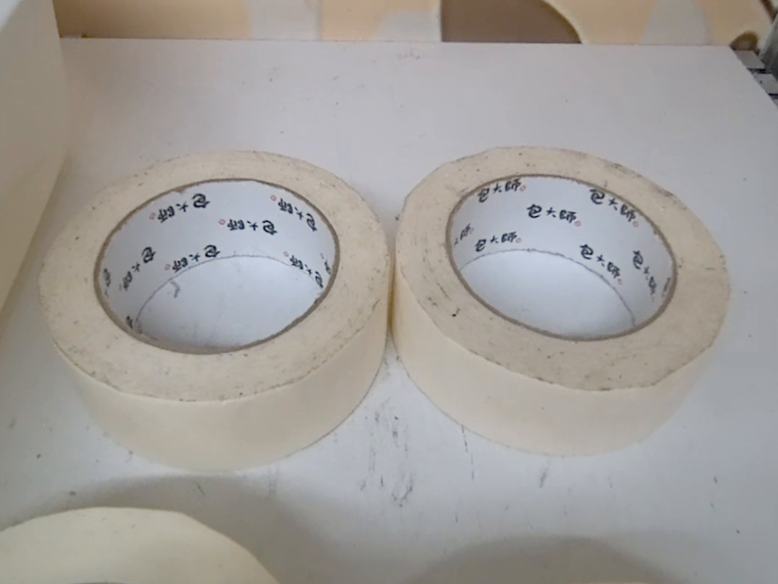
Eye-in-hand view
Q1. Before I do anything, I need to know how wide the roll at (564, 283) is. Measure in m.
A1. 0.105 meters

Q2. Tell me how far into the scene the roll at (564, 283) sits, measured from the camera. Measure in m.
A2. 0.268 meters

